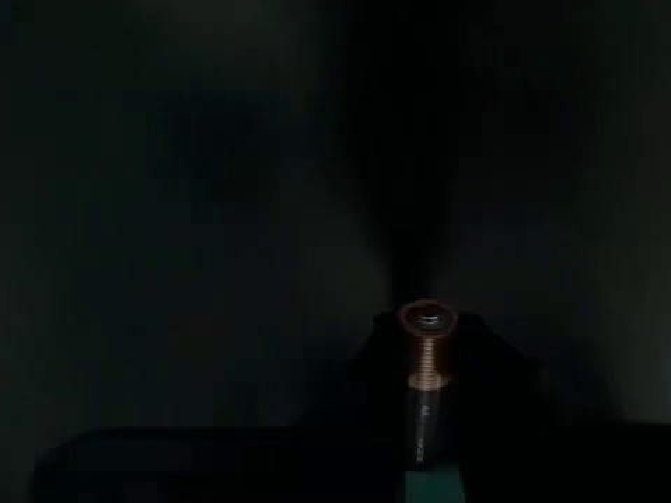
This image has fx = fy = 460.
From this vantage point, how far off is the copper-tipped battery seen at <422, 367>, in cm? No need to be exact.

I'd say 9 cm.

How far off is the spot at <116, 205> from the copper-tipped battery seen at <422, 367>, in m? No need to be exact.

Approximately 0.09 m.

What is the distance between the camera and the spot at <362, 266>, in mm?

129 mm or so.

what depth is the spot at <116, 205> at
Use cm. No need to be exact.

The spot at <116, 205> sits about 13 cm away.

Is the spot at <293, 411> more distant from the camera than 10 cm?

yes

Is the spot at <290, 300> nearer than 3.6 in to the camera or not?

no

